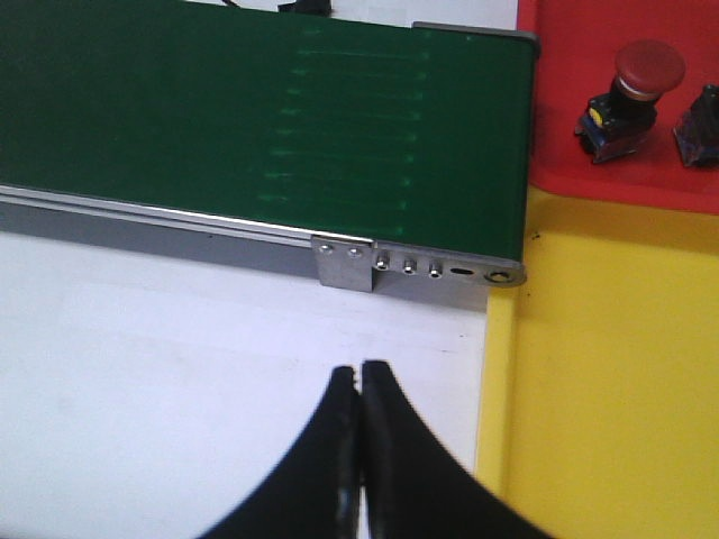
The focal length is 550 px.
The horizontal offset in the image from the tool tip to the yellow tray at (618, 372) is 14.7 cm right.
The yellow tray at (618, 372) sits 32.1 cm from the camera.
The arm brings its fingertips to the red tray at (562, 135) by translating the gripper 13.8 cm right, 1.4 cm up and 29.6 cm forward.
